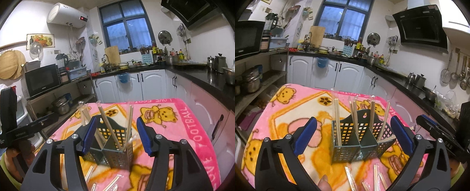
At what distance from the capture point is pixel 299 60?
45.02 inches

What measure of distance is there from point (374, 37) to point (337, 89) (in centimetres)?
138.4

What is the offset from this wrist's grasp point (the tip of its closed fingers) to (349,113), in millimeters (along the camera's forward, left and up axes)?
(331, 16, -66)

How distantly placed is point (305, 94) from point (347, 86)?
1.062 m

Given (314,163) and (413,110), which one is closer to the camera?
(314,163)

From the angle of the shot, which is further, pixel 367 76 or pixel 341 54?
pixel 341 54

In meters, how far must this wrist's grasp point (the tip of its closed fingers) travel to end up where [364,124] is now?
0.141

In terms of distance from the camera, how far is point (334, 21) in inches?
58.95

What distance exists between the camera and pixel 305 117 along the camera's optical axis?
34.4cm

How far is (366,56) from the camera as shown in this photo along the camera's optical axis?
5.361ft

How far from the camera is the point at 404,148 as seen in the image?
0.066m

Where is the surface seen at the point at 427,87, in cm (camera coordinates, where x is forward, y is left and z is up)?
(84.7, -94.4, 8.0)

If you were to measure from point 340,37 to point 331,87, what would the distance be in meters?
1.097

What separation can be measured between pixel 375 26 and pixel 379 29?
5.02 inches

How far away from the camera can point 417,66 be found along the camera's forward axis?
1024 mm

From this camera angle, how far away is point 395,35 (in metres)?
1.480

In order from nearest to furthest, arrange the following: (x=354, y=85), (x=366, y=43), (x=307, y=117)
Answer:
(x=307, y=117) → (x=354, y=85) → (x=366, y=43)

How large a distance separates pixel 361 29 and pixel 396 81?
1.683 m

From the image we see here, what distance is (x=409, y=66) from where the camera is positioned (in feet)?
3.791

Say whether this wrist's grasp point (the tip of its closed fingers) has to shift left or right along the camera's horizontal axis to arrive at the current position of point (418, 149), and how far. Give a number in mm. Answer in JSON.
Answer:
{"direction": "right", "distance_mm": 54}

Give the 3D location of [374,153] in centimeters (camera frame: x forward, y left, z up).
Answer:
(23.1, -6.9, -18.8)

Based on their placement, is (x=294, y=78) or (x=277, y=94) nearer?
(x=277, y=94)

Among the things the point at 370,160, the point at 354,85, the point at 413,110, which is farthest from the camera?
the point at 354,85

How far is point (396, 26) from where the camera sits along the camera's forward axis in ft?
4.550

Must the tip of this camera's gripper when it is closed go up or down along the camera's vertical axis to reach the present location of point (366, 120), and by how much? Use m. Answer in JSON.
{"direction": "down", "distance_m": 0.042}

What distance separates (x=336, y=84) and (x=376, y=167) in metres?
1.365

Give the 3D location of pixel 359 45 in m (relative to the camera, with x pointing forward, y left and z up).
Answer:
(1.670, -0.142, 0.984)
